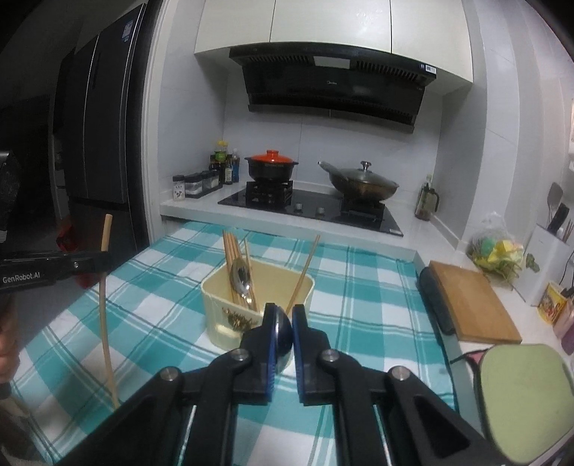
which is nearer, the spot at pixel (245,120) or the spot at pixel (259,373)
the spot at pixel (259,373)
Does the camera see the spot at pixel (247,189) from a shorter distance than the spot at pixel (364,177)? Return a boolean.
false
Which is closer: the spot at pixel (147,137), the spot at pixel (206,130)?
the spot at pixel (147,137)
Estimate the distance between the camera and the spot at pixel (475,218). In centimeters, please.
about 66 cm
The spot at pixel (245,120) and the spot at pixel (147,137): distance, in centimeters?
about 66 cm
